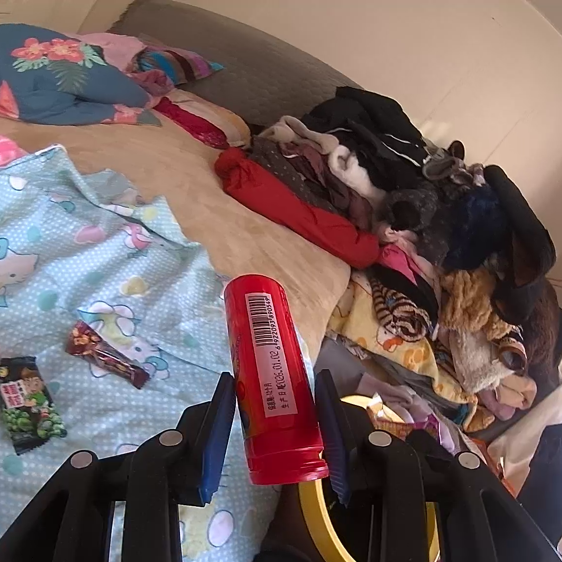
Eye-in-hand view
Does the red tube come in narrower than 2 inches? True or false?
True

To reach the red tube, does the brown wrapper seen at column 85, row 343 need to go left or right, judging by the image?
Right

With respect to the picture, does the brown wrapper head down or up to reach the red tube?
Down

Benchmarked against the red tube, is the brown wrapper farther or closer from the viewer's standpoint?
Farther

